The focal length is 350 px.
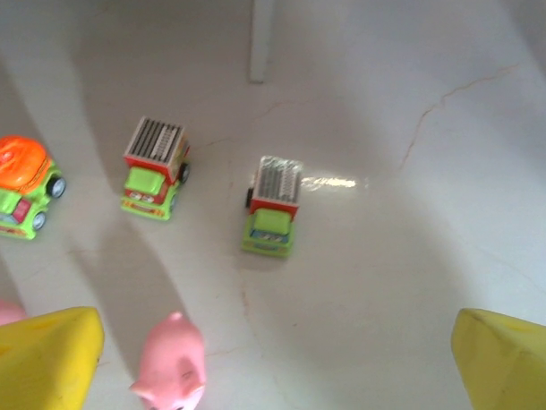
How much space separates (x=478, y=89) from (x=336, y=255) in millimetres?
205

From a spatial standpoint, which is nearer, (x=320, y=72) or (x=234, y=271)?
(x=234, y=271)

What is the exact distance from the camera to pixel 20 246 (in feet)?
0.657

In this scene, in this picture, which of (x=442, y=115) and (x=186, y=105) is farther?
(x=442, y=115)

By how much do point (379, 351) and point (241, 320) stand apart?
0.267ft

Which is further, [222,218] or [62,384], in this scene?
[222,218]

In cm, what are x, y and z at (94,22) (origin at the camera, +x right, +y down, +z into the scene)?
(-14.2, -14.5, 27.7)

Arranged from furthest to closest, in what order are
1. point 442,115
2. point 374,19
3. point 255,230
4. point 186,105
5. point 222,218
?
point 374,19 > point 442,115 > point 186,105 > point 222,218 > point 255,230

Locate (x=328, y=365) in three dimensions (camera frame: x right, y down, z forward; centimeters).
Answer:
(3.1, 8.9, 19.4)

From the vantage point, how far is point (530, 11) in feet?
1.163

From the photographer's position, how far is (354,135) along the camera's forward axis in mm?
262

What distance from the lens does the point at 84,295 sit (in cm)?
19.4

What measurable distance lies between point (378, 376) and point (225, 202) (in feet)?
0.445

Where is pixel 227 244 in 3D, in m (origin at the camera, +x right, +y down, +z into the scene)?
(-0.028, 0.024, 0.216)

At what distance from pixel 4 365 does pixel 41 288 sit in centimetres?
15.3

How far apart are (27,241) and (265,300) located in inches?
5.59

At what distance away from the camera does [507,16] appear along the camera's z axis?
346mm

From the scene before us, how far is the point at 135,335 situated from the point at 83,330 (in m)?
0.113

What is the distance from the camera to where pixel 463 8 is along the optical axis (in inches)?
13.50

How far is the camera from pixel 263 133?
0.252 meters

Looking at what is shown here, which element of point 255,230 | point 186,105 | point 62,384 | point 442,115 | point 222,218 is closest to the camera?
point 62,384

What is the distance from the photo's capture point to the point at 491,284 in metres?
0.226

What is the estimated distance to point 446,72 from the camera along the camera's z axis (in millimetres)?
302
